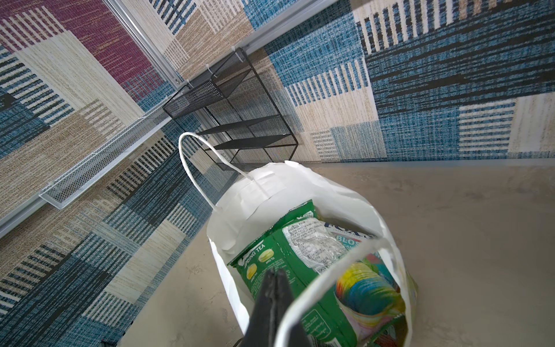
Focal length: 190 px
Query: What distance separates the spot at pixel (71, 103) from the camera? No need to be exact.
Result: 56 centimetres
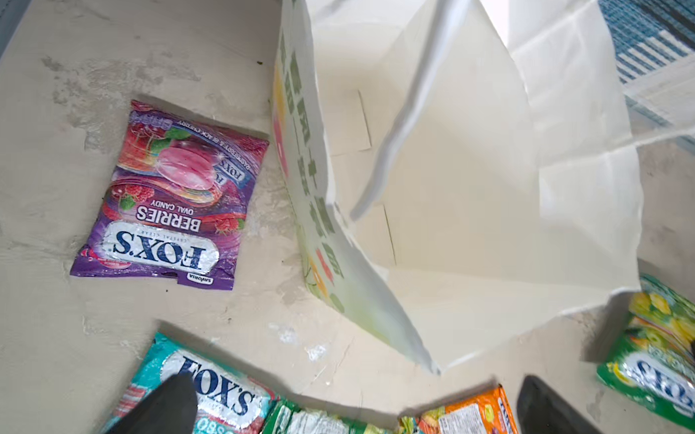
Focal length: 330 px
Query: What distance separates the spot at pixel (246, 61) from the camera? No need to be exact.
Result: 38 centimetres
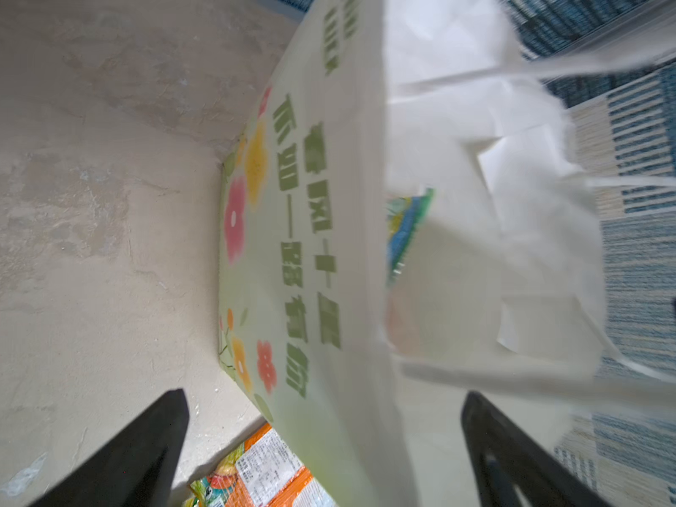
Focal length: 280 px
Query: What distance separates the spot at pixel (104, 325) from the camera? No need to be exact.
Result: 24 centimetres
